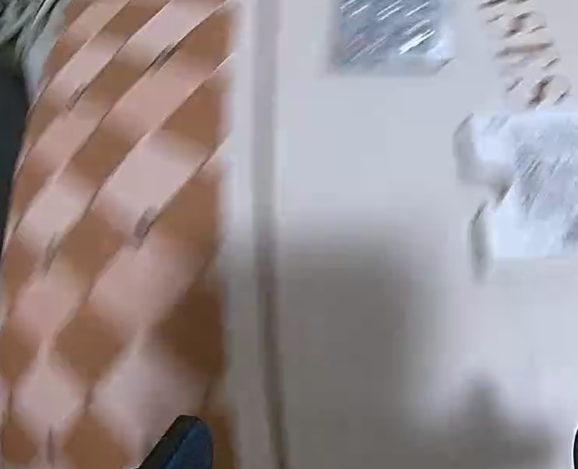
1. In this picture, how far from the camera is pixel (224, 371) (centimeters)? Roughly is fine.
23
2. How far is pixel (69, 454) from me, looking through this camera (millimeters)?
252
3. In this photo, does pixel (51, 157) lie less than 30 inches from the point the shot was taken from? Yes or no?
yes
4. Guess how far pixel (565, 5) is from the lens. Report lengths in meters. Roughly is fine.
0.22
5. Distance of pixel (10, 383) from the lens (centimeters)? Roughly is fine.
29
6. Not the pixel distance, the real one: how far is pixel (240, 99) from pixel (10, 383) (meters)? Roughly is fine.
0.25
